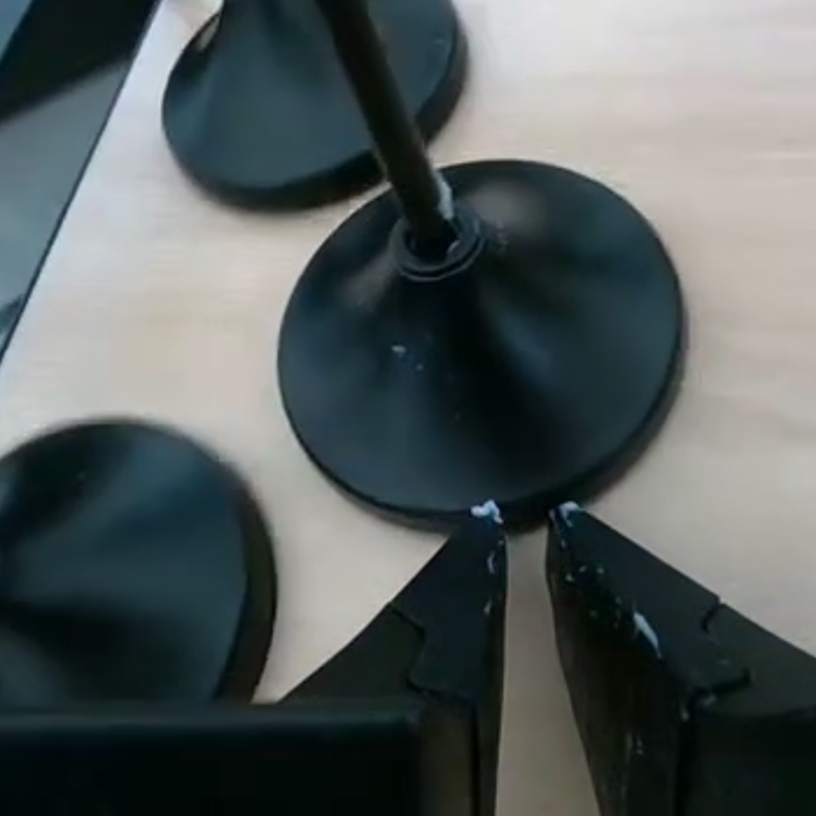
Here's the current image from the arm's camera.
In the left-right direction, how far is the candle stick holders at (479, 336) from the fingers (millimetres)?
left 5 millimetres
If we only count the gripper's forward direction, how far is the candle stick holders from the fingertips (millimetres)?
~24 millimetres
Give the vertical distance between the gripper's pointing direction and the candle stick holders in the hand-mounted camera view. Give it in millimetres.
up 23 millimetres
